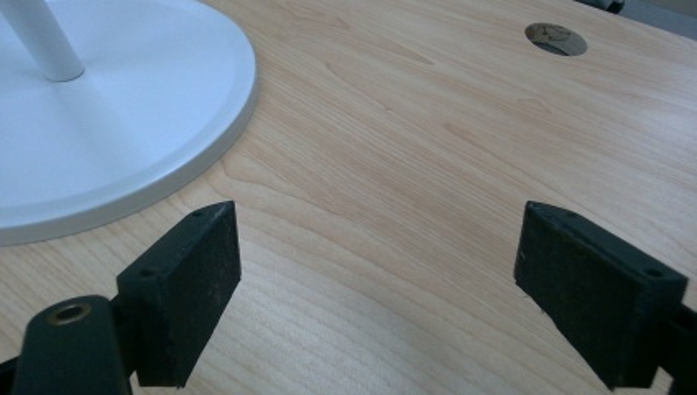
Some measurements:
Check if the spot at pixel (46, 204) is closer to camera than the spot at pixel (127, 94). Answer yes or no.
Yes
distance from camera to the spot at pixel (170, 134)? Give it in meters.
0.181
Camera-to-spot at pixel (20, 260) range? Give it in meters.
0.146
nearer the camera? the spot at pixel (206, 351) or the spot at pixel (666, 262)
spot at pixel (206, 351)
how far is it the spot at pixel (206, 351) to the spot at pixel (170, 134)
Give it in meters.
0.109
